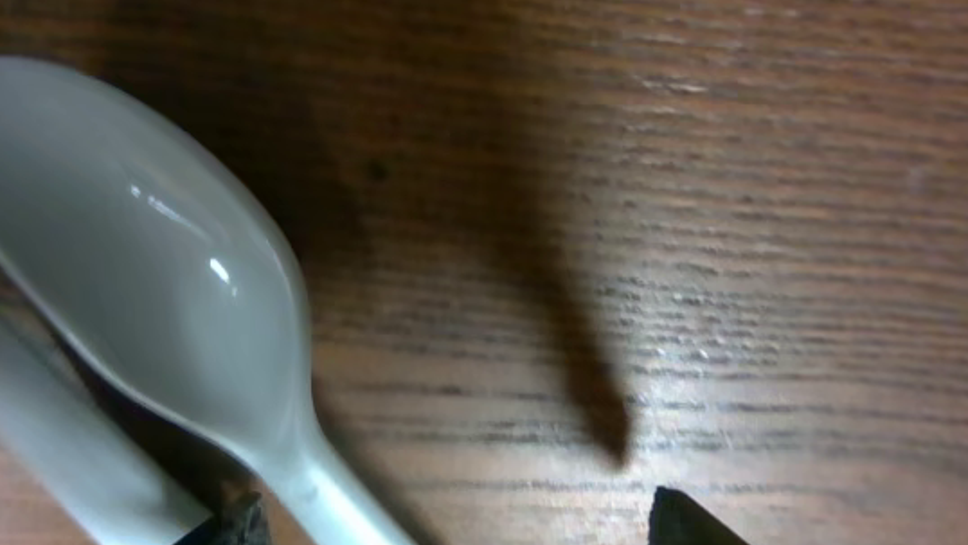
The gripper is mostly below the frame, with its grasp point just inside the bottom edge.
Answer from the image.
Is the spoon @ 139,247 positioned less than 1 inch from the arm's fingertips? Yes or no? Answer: No.
